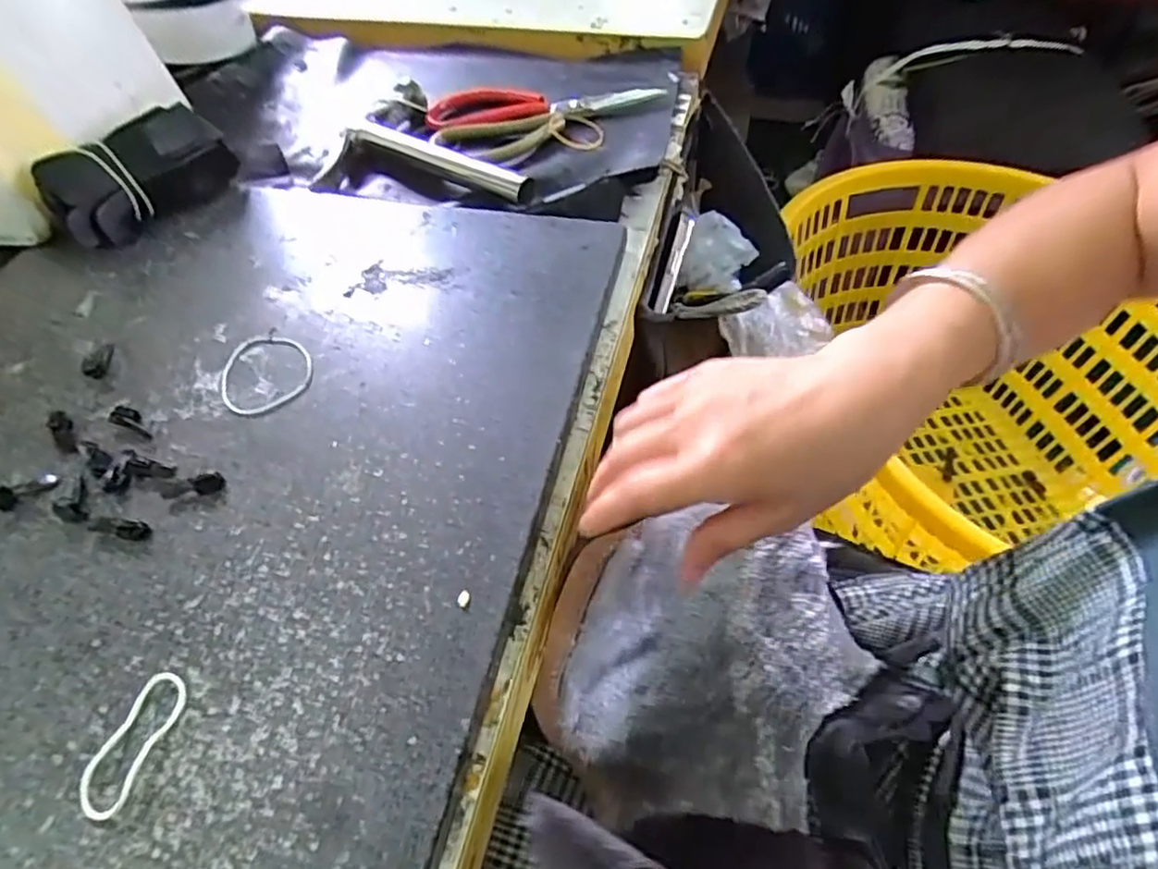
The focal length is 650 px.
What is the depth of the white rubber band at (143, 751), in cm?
24.9
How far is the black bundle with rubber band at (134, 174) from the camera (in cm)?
44.4
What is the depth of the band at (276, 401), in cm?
35.7
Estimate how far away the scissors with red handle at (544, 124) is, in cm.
52.4
